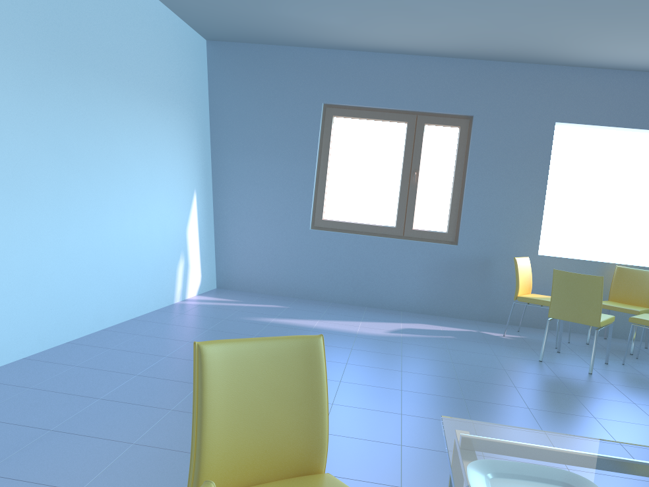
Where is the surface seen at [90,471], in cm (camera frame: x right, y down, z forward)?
(-83, 81, 207)

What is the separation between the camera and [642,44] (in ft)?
15.1

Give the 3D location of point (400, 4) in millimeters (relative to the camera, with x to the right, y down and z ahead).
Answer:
(553, -1745, 4281)

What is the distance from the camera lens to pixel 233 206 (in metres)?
5.99

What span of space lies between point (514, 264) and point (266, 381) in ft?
15.5

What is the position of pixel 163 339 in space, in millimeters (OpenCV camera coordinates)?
(-1069, 638, 3892)

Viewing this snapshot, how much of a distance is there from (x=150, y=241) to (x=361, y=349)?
181 centimetres

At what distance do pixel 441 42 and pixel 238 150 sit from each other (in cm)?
222

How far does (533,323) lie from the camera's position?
5.67 meters

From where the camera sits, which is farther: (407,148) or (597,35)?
(407,148)

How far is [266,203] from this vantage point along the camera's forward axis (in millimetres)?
5937

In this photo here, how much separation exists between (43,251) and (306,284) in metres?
3.02

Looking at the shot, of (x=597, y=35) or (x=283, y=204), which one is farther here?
(x=283, y=204)

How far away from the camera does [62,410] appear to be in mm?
2564

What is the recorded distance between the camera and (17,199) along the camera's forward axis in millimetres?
3027

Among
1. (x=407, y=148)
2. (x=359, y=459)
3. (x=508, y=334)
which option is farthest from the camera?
(x=407, y=148)

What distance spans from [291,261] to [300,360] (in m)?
4.53

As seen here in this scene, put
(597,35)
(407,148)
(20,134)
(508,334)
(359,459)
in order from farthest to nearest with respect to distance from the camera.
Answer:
(407,148) > (508,334) > (597,35) > (20,134) > (359,459)

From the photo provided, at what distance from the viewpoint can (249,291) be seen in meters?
6.02

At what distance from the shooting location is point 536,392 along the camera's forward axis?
357 centimetres

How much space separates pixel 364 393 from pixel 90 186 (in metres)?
2.10

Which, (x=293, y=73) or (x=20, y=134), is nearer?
(x=20, y=134)

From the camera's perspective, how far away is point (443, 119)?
5711mm
